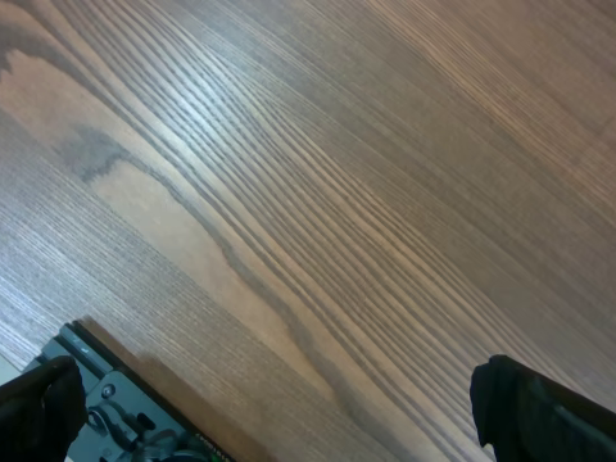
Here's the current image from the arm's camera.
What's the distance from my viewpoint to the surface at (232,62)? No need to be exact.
351 mm.

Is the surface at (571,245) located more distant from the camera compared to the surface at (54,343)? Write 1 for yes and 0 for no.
1

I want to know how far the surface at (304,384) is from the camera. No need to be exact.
333 mm.

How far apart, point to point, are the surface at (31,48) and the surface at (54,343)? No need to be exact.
244 mm.

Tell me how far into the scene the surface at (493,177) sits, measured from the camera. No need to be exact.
362 mm.

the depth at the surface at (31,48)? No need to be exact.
335 mm.

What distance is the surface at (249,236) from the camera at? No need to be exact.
339 mm.

